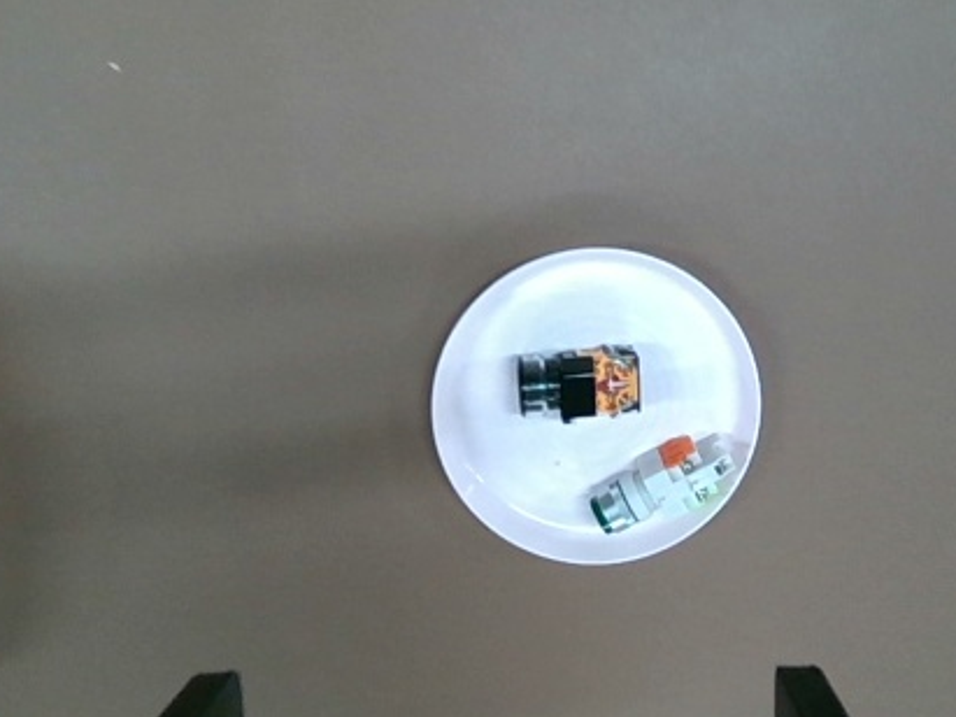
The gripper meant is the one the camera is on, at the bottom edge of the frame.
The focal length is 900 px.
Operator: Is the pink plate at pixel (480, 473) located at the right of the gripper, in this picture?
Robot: no
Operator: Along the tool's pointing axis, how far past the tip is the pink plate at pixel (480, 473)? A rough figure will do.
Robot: 14 in
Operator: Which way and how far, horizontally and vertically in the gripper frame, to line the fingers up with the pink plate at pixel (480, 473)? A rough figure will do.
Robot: 1 in left; 2 in down
